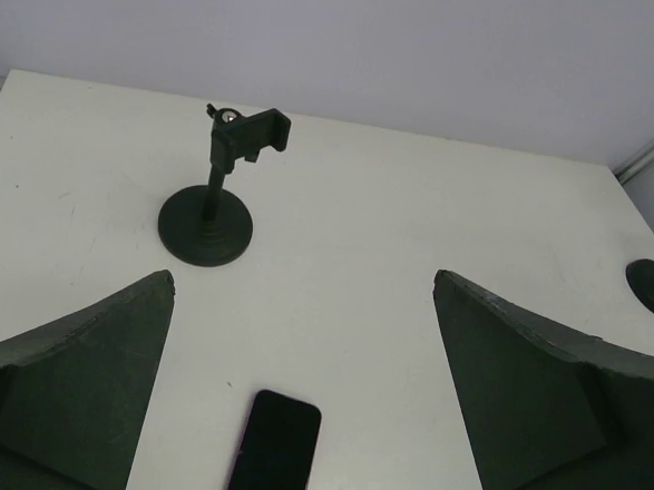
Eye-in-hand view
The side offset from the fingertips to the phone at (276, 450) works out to 2.7cm left.
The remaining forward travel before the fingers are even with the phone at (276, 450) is 1.6cm.
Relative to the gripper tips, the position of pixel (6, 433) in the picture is lower.
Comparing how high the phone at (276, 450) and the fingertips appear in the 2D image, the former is lower.
